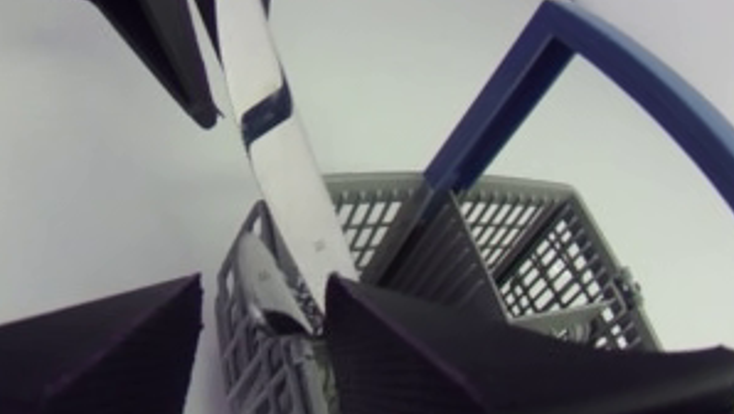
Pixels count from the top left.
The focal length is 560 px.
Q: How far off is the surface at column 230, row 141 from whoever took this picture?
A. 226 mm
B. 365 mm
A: B
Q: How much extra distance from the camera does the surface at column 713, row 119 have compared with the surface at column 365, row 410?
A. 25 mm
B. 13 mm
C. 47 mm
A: A
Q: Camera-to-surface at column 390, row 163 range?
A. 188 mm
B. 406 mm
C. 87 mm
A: B
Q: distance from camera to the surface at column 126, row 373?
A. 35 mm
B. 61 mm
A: B
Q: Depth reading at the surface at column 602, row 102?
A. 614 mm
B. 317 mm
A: A
